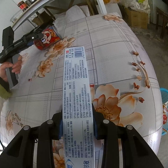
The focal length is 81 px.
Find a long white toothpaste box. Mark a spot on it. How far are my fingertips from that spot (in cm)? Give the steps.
Where the fingertips would meet: pixel (78, 109), depth ≈ 12.9 cm
Long white toothpaste box: pixel (75, 84), depth ≈ 10.0 cm
Forward = object depth − fingertip depth = 10.0 − 12.9 = -2.9 cm
Right of the fingertips ≈ -0.3 cm
Down from the fingertips ≈ -4.0 cm
Straight-line distance = √(forward² + right² + down²) = √((-2.9)² + (-0.3)² + (-4.0)²) = 4.9 cm
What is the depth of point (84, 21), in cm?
26.0
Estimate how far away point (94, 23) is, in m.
0.22
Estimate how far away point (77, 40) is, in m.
0.22
